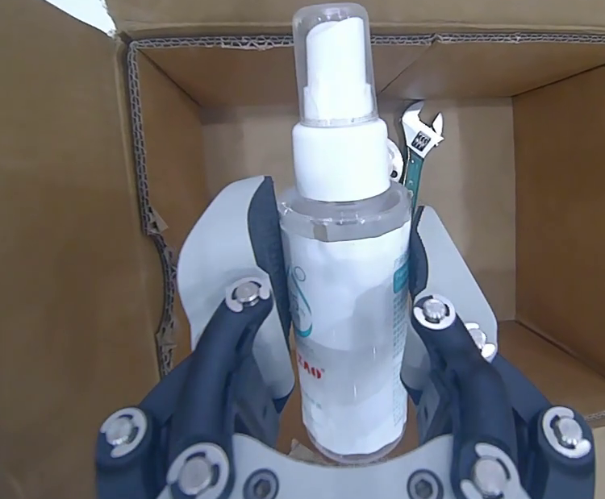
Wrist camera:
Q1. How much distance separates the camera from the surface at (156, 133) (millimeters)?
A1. 208 millimeters.

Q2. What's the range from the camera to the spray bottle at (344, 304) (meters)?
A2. 0.11 meters.

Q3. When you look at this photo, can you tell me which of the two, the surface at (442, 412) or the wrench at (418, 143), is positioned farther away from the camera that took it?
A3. The wrench at (418, 143).

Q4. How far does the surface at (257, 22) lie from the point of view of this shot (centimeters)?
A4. 17 centimeters.

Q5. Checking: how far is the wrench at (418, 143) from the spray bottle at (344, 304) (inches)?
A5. 10 inches.

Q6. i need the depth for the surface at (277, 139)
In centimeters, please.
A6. 33 centimeters.

